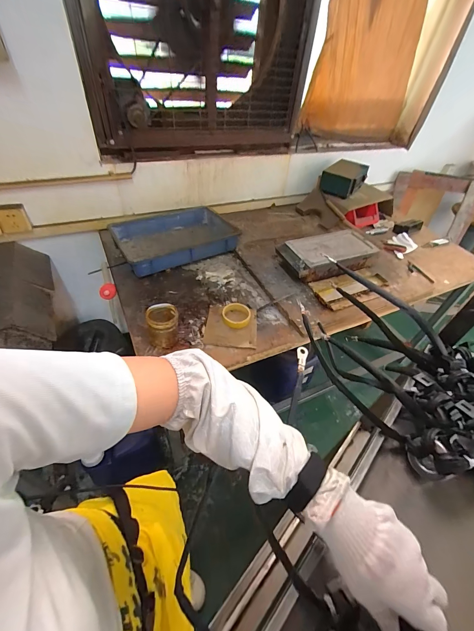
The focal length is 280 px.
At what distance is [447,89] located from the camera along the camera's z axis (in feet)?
5.981

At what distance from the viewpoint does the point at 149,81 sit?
1.315m

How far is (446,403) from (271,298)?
60.7 cm

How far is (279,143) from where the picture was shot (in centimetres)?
131.5

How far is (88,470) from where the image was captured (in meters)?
0.990

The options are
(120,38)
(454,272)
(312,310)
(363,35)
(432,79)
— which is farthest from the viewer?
(432,79)

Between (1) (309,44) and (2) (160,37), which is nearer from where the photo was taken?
(2) (160,37)

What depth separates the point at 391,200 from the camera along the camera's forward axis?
1.490m

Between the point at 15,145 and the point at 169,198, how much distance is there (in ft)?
1.765

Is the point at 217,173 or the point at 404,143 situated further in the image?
the point at 404,143

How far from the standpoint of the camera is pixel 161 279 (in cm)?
101.6

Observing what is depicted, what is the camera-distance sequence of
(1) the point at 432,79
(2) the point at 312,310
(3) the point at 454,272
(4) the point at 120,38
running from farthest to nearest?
1. (1) the point at 432,79
2. (3) the point at 454,272
3. (4) the point at 120,38
4. (2) the point at 312,310

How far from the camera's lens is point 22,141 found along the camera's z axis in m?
0.944

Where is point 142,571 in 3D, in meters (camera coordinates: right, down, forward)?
(-0.125, 0.337, 0.374)

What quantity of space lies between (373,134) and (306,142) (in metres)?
0.476

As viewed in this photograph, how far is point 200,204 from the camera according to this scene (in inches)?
52.11

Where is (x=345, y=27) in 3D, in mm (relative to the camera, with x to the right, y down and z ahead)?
(500, -1331, 1310)

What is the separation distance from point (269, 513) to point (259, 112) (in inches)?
67.75

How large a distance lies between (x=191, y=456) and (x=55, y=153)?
53.53 inches

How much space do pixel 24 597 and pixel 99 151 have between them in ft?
4.178

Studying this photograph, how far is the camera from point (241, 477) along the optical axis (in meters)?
1.337

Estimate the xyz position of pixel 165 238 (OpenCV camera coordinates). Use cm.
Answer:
(-30.1, -32.6, 119.4)

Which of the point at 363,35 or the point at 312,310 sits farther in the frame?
the point at 363,35
